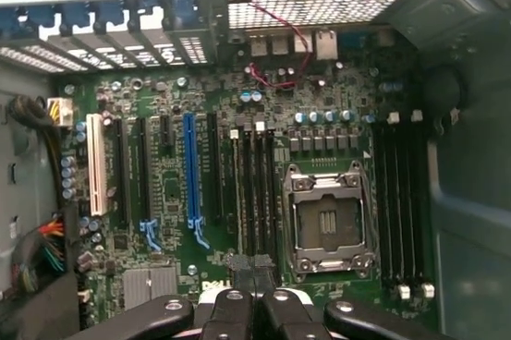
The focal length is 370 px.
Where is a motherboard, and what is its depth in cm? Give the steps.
Pixel: (221, 164)
Edges: (77, 201), (425, 177)
Size in pixels = sqrt((425 - 77)^2 + (201 - 177)^2) = 349 px
True size ≈ 31.0 cm
Depth = focal length * true size / size in pixels = 370 * 31.0 / 349 = 32.9 cm
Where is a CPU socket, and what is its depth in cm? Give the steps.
Pixel: (330, 234)
Edges: (324, 174), (333, 271)
Size in pixels = sqrt((333 - 324)^2 + (271 - 174)^2) = 97 px
True size ≈ 8.5 cm
Depth = focal length * true size / size in pixels = 370 * 8.5 / 97 = 32.4 cm
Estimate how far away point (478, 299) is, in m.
0.265
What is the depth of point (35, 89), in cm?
30.2
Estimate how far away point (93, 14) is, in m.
0.215
